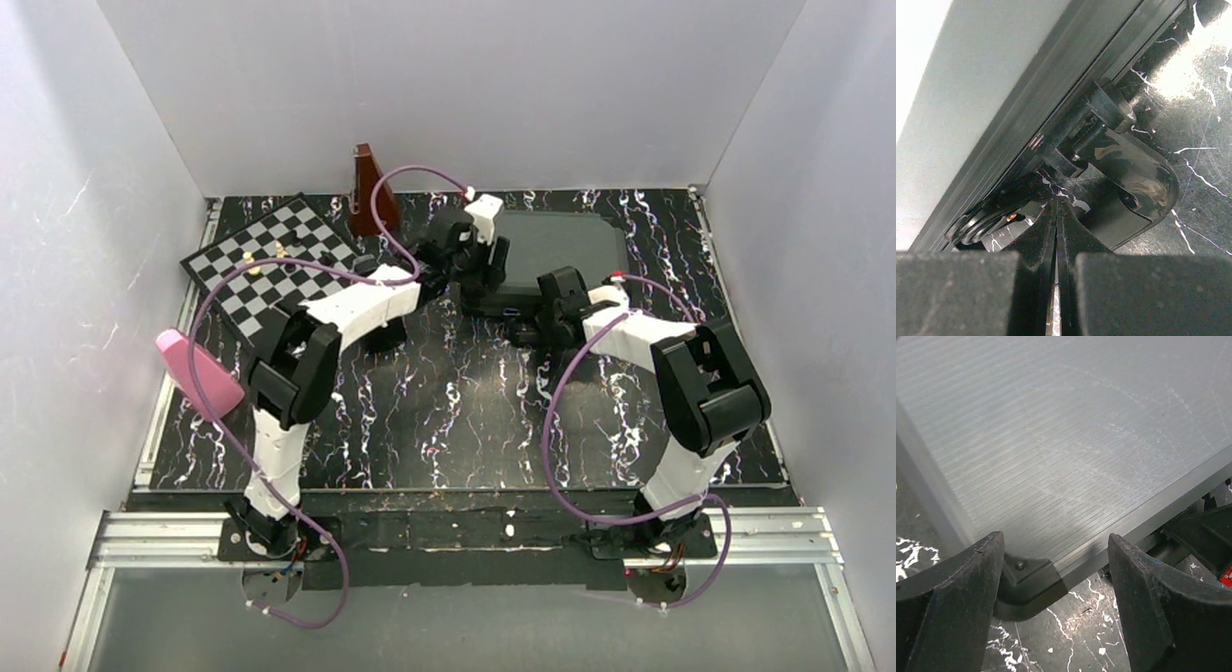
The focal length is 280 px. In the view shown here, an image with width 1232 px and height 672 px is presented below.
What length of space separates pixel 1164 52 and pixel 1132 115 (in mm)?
42

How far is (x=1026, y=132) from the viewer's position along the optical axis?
0.269ft

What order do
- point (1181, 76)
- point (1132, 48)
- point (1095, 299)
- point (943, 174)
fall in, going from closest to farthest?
point (1095, 299) < point (943, 174) < point (1132, 48) < point (1181, 76)

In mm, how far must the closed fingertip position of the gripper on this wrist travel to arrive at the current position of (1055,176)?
22

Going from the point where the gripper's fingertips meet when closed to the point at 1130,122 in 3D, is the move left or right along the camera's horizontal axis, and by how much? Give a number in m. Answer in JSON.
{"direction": "right", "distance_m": 0.026}

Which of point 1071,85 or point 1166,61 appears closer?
point 1071,85

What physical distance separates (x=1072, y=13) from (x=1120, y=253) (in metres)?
0.14

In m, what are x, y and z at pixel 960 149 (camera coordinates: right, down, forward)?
(-0.024, -0.004, 0.062)

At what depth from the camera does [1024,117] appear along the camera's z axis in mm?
71

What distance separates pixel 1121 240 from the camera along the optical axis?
0.451 feet

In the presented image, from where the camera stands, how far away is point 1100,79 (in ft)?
0.30

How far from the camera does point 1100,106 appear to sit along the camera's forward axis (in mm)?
91

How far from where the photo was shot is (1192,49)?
0.371 feet

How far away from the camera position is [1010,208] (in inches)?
4.74

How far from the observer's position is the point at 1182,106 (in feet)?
0.40

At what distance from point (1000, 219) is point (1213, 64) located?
0.11 m

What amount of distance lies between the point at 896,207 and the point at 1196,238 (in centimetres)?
13.0

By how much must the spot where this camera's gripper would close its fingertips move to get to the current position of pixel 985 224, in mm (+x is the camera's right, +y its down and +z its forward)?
(-29, 2, -37)

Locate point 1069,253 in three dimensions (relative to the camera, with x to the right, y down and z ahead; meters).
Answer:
(0.002, 0.024, 0.077)

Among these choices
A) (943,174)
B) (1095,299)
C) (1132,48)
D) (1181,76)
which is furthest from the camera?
(1181,76)

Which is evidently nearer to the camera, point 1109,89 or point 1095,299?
point 1095,299

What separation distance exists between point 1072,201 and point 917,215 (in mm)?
98

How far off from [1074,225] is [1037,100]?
0.05 metres

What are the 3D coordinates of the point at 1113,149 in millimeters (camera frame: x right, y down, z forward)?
(19, -7, 105)

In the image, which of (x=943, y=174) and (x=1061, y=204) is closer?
(x=943, y=174)

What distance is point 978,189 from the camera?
93mm
